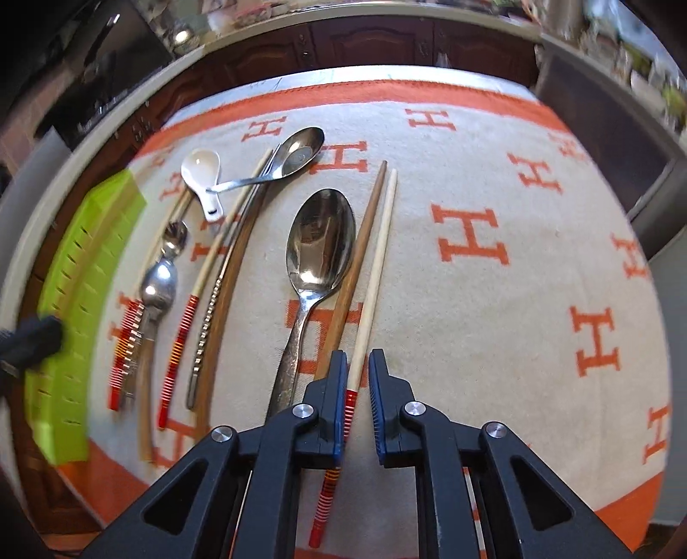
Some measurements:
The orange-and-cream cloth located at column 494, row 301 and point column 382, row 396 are nine centimetres apart.
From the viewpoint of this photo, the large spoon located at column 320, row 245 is fourteen centimetres away.
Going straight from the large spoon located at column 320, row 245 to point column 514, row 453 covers thirteen centimetres.
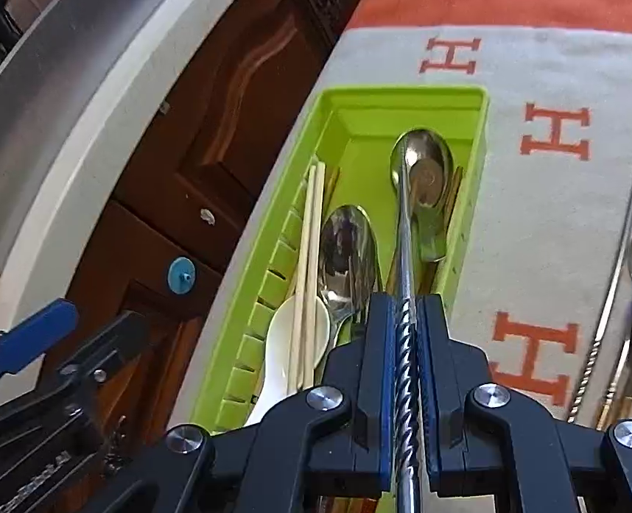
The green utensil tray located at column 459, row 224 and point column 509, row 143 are ten centimetres apart.
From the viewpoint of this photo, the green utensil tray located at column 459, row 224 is twenty-two centimetres away.
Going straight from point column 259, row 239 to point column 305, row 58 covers thirty-nine centimetres.
